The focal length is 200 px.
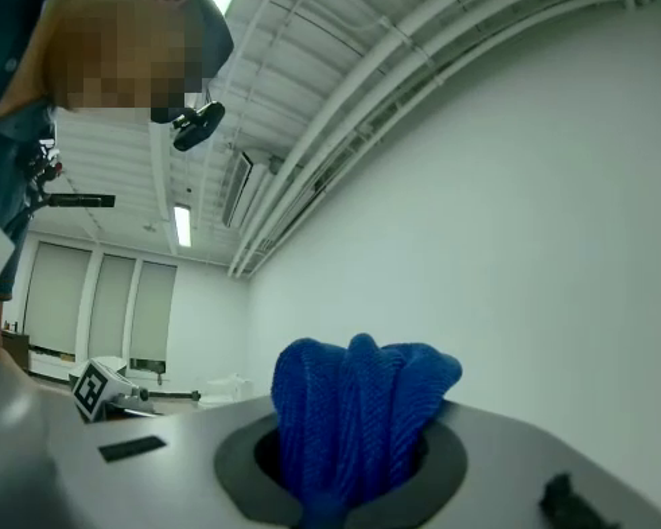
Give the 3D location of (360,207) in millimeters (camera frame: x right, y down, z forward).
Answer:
(224, -438, 1537)

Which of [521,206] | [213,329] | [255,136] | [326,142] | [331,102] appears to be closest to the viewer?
[521,206]

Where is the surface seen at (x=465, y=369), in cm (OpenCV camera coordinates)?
(54.9, 42.4, 66.6)

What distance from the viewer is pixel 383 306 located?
1141mm

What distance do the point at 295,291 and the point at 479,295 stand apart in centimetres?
184.6

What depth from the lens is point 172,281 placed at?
358.9 cm

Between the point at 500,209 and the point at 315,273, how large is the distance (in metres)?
1.534

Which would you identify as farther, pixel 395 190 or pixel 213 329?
pixel 213 329

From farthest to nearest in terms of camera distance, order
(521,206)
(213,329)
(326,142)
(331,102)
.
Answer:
(213,329)
(326,142)
(331,102)
(521,206)

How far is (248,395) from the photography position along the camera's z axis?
2.224 m

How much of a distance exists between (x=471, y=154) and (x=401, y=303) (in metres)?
0.864

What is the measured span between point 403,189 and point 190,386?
4.509 metres

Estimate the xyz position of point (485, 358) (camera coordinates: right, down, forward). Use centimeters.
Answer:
(60.0, 35.9, 61.4)

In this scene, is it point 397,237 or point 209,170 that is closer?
point 397,237

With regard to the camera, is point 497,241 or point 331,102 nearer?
point 497,241

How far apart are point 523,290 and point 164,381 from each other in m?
4.864

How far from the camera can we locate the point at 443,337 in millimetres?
789

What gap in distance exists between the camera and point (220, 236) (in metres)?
3.399

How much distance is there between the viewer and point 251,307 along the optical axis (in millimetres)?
4018

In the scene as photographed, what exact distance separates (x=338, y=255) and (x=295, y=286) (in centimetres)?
83.3

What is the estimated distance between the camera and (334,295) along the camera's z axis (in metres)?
1.585

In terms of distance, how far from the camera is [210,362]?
3.385 metres

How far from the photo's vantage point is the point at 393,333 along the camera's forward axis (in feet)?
3.375
